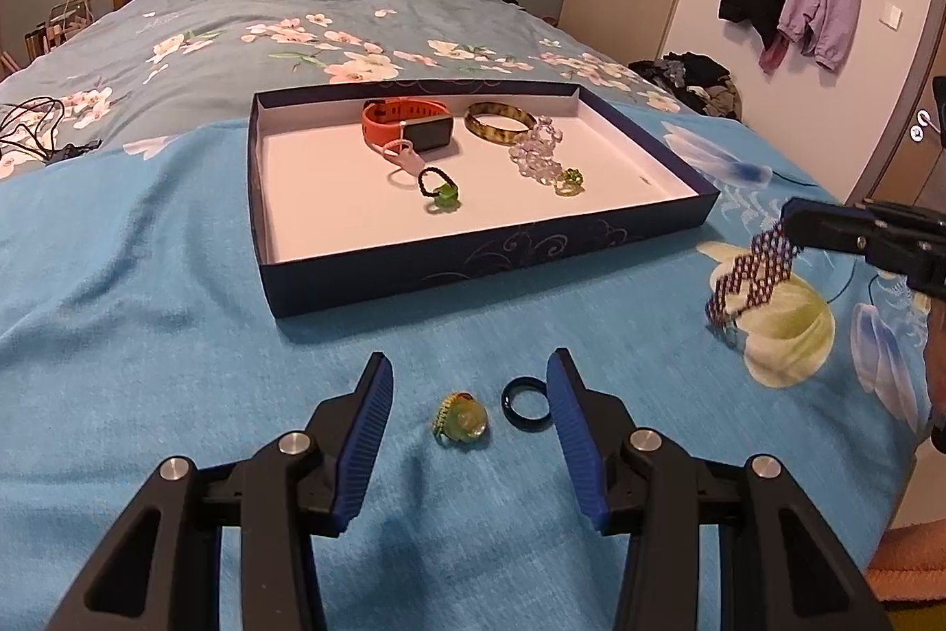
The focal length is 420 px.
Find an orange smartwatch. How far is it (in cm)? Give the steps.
Pixel: (423, 122)
Edge pixels: (361, 123), (452, 126)
Size in the image = sqrt((452 - 361)**2 + (126 - 123)**2) = 91 px
Physical size ~ 6.3 cm
Depth = focal length * physical size / size in the image = 420 * 6.3 / 91 = 29.1 cm
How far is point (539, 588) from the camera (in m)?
0.105
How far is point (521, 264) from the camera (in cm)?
21.6
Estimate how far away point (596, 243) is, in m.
0.233
